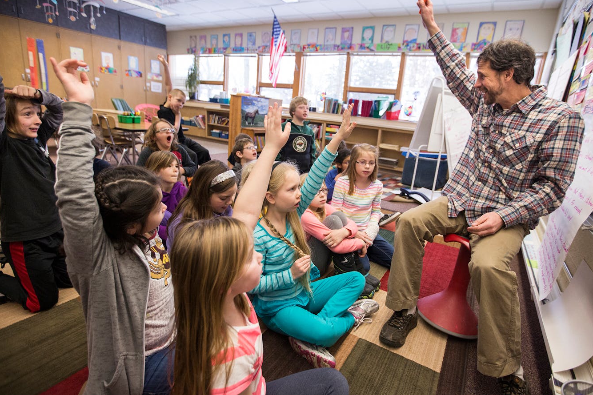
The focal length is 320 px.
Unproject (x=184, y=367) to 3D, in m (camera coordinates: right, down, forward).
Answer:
(-0.24, 0.36, 0.69)

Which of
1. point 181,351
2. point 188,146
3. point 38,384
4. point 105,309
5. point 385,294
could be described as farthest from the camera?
point 188,146

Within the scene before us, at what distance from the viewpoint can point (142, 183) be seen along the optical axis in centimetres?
91

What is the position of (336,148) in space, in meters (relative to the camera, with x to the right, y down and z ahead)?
(0.17, -0.21, 1.34)

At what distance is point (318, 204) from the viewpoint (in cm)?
196

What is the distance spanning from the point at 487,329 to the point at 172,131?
8.25ft

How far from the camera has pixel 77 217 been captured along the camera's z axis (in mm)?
773

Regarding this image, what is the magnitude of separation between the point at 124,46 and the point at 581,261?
962 cm

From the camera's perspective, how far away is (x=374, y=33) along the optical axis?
20.0 ft

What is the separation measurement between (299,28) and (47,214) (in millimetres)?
6588

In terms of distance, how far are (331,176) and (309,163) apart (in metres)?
0.63

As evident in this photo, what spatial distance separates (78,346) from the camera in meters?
1.43

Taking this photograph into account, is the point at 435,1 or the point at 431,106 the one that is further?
the point at 435,1

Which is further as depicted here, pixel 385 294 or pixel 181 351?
pixel 385 294

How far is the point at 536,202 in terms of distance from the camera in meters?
1.30

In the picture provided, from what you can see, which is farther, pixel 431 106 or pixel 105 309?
pixel 431 106

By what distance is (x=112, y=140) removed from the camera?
4.52 meters

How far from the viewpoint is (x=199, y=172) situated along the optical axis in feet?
5.12

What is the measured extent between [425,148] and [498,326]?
331 cm

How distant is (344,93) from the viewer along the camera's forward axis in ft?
22.0

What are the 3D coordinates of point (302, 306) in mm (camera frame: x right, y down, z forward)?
(31, 498, 1451)

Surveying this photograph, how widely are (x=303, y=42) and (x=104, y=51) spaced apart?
4.88m

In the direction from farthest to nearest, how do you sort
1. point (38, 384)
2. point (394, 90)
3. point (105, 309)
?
point (394, 90) → point (38, 384) → point (105, 309)
